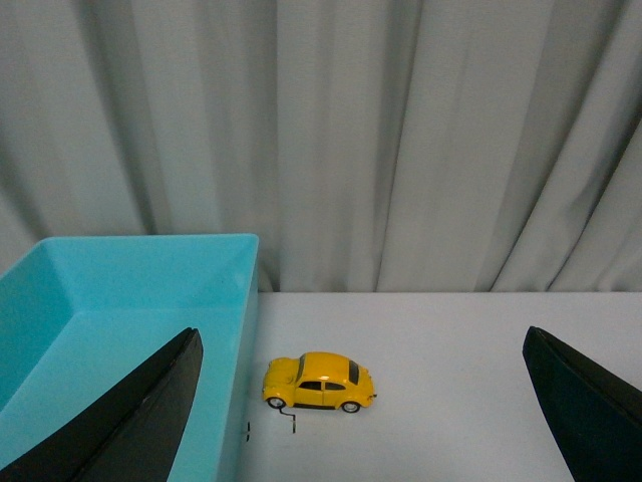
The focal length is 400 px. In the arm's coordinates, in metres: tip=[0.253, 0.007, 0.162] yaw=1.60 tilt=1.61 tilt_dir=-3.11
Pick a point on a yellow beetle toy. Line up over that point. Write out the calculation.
Yellow beetle toy: pixel (319, 380)
Where the gripper would land: below the image
Error right in the image ≈ -0.006 m
Error up in the image ≈ 0.183 m
Image right, in the arm's axes = (cos(yaw), sin(yaw)) = (cos(1.60), sin(1.60)) = (-0.029, 1.000)
Image up, in the arm's axes = (-sin(yaw), cos(yaw)) = (-1.000, -0.029)
Move = error right × image right + error up × image up = -0.006 × (-0.029, 1.000) + 0.183 × (-1.000, -0.029) = (-0.183, -0.011) m
Target = tip + move = (0.253, 0.007) + (-0.183, -0.011) = (0.070, -0.004) m
Length of the move = √((-0.183)² + (-0.011)²) = 0.183 m
Lined up to begin with (within 0.02 m)? 0.183 ≥ 0.02, so no
